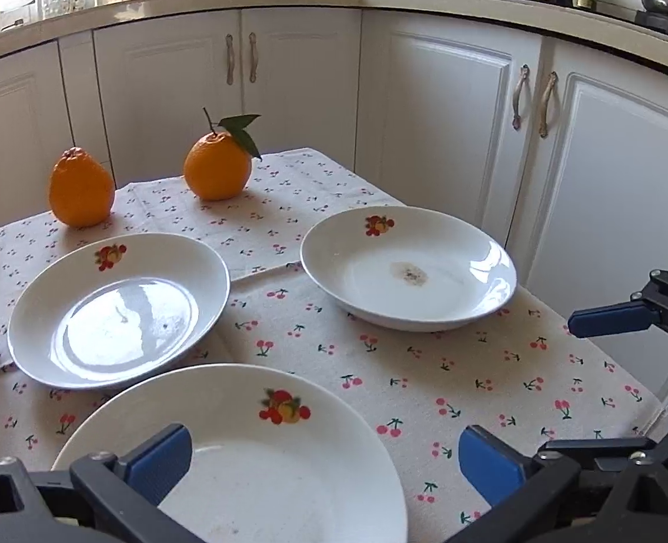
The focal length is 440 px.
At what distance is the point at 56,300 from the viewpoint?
1.050 feet

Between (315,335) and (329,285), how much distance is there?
55mm

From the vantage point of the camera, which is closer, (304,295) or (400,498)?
(400,498)

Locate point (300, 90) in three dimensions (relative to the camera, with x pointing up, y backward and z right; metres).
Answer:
(0.535, -1.214, -0.096)

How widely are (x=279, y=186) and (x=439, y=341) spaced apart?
1.047 ft

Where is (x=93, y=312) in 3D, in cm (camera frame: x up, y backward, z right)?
(-3.0, -33.2, -20.4)

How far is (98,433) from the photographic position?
0.206 metres

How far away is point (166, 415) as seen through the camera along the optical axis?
23.1 cm

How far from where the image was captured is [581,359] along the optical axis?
1.016 feet

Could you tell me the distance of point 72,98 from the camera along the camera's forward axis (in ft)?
2.904

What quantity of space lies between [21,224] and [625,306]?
64.1cm

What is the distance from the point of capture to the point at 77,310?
0.331m

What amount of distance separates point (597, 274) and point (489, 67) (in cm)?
49.9

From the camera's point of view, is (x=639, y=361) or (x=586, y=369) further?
(x=639, y=361)

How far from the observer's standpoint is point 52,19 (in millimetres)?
722

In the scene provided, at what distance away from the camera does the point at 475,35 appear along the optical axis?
0.853 metres

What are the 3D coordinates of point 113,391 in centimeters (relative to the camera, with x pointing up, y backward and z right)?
(-7.9, -26.7, -15.3)

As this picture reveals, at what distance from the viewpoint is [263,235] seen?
17.62 inches

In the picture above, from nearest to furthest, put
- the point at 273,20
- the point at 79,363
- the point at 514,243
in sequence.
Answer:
the point at 79,363
the point at 514,243
the point at 273,20

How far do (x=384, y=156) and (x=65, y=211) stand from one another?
1.035 metres

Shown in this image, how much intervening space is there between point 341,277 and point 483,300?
12.5 centimetres

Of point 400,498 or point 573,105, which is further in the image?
point 573,105

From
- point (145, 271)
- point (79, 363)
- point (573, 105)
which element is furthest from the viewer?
point (573, 105)
